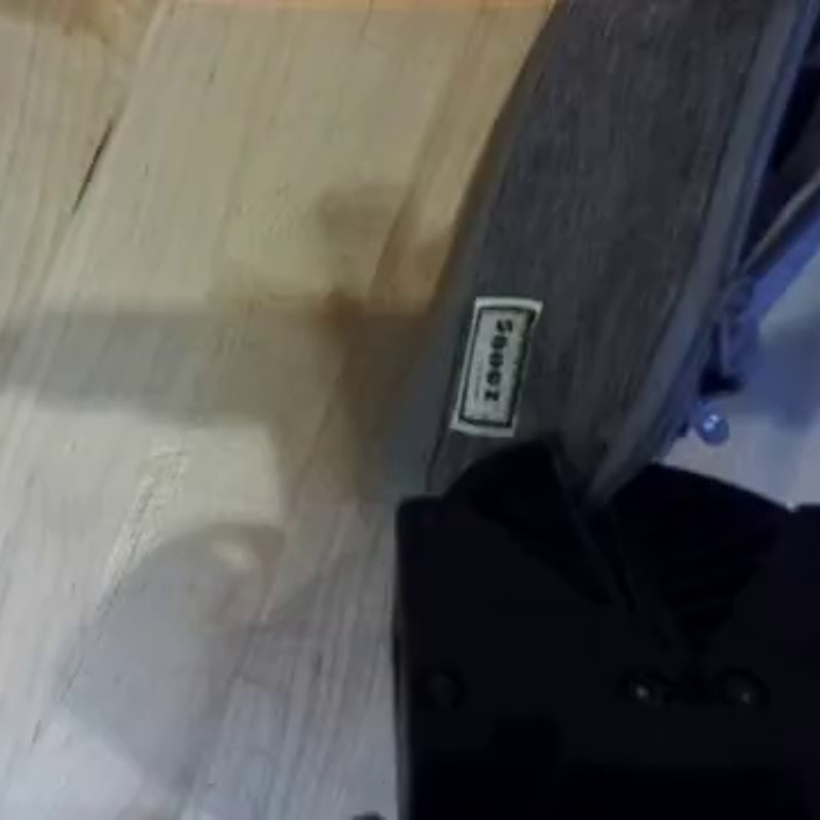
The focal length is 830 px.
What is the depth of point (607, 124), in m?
0.192
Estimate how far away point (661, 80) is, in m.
0.182
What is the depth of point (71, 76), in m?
0.249
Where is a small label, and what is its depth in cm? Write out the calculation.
Pixel: (504, 363)
Edges: (478, 435), (509, 297)
Apparent size = sqrt((509 - 478)^2 + (435 - 297)^2) = 141 px
Real size ≈ 3.5 cm
Distance = focal length * real size / apparent size = 830 * 3.5 / 141 = 20.6 cm
